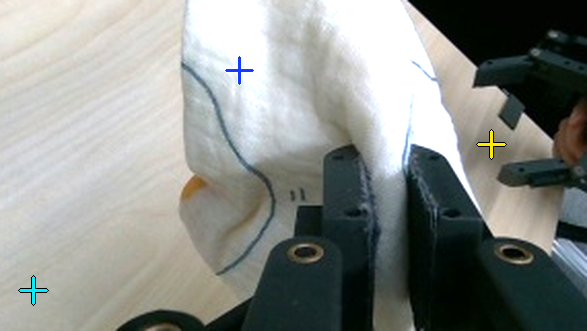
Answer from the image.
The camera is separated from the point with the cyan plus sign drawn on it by 20 cm.
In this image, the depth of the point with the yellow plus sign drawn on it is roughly 38 cm.
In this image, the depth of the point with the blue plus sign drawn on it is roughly 11 cm.
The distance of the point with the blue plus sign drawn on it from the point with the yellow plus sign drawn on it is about 33 cm.
